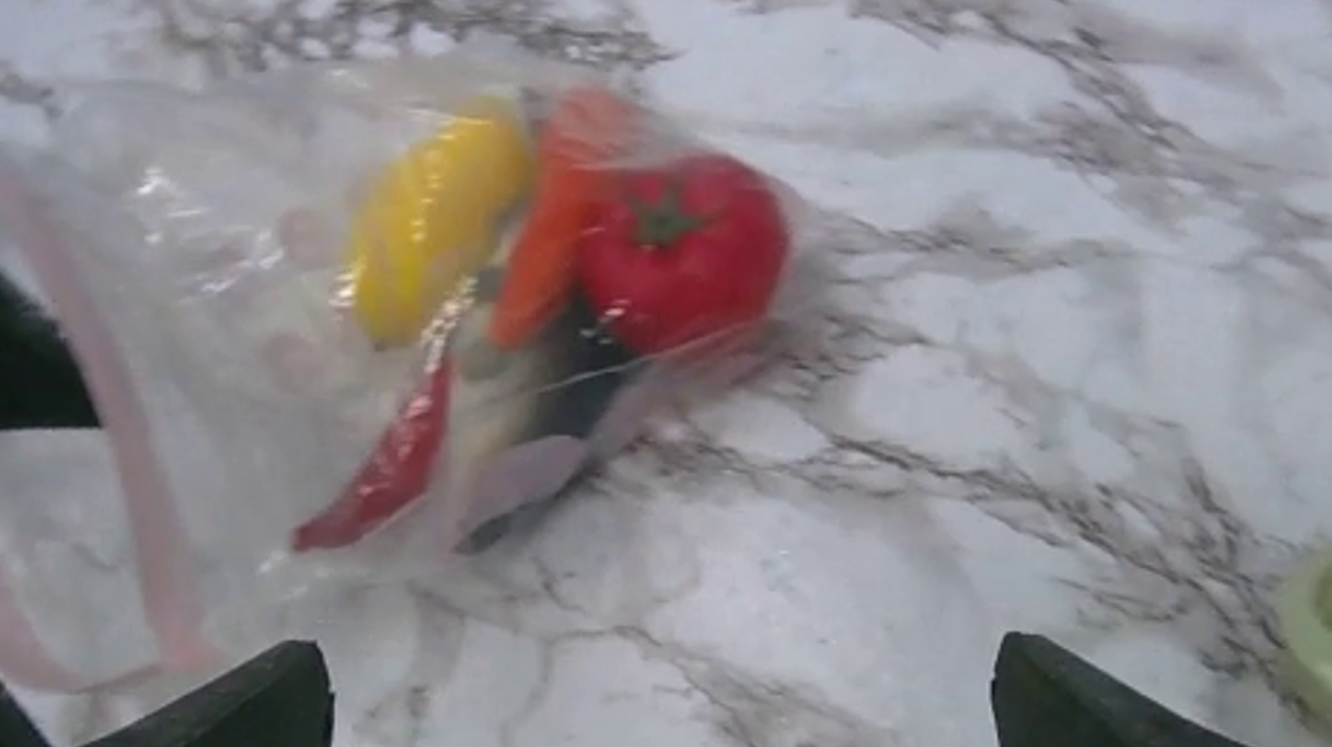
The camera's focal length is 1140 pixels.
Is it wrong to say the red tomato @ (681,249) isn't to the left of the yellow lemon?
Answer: no
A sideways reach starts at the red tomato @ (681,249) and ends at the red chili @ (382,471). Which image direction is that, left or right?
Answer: left
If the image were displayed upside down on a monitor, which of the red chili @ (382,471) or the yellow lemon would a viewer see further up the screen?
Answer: the red chili
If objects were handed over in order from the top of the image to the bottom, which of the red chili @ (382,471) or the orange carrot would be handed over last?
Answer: the red chili
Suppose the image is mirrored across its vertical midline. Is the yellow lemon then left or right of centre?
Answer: right
